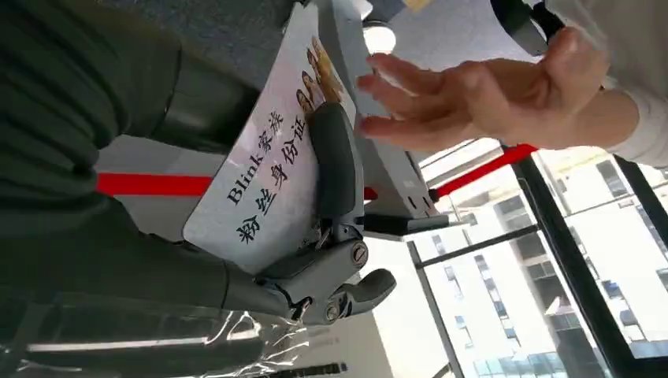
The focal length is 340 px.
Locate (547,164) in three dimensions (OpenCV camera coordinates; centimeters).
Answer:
(189.0, -24.3, 300.9)

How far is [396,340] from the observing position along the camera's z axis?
3.007 meters

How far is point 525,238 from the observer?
321.5cm

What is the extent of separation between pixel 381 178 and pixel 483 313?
2922mm

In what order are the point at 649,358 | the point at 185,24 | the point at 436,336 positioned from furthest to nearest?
1. the point at 436,336
2. the point at 649,358
3. the point at 185,24

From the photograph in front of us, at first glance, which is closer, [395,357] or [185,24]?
[185,24]

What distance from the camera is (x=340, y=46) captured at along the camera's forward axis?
1.287 meters

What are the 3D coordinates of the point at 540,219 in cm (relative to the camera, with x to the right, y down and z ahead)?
(179.1, 24.2, 293.9)

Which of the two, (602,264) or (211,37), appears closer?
(211,37)

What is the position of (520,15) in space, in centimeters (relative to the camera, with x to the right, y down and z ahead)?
(43.9, -41.6, 79.7)

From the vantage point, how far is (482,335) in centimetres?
340.9

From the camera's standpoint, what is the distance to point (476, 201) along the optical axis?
3.551 m

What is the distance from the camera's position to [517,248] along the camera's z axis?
325.1cm

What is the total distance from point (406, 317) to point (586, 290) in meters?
1.509

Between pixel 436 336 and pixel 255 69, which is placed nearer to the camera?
pixel 255 69

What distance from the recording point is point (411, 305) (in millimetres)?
3425

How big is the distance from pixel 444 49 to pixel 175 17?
1.475 metres

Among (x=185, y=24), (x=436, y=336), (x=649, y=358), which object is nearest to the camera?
(x=185, y=24)

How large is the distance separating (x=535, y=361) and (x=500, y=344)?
0.307 meters

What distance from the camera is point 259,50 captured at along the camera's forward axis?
155.9 centimetres

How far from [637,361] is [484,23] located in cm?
271.9

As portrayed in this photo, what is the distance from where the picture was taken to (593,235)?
275.3 cm

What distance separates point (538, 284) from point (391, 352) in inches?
59.47
